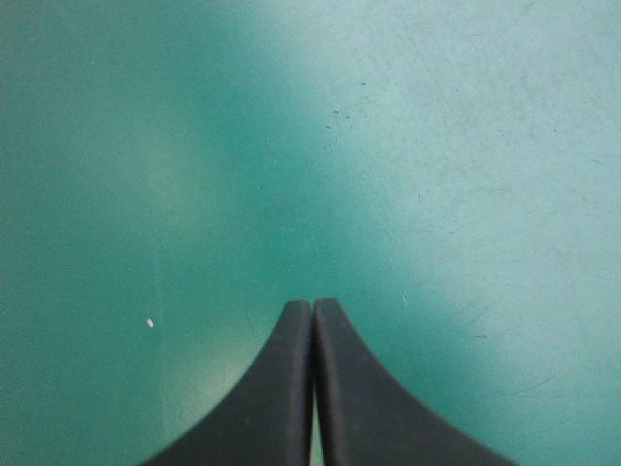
Q: What is the distance between the camera and point 83,25?
A: 43.7 cm
Q: Where along the depth axis is point 392,112, counting from the camera?
A: 34.7 cm
Q: Which sits further from the lens, point 117,202 or point 617,137?
A: point 117,202
Q: Point 83,25 to point 392,112, how far?
A: 29.4 cm
Q: Say whether point 191,53 is located less than 57 cm from the camera that shot this.
A: yes
Q: From this vantage point, how far off is point 410,396?
A: 7.6 cm
Q: Could you estimate how far point 415,190 is from the camera?
A: 33.0 cm
Q: Please estimate how far point 117,202 lies from point 410,396.
A: 35.8 cm
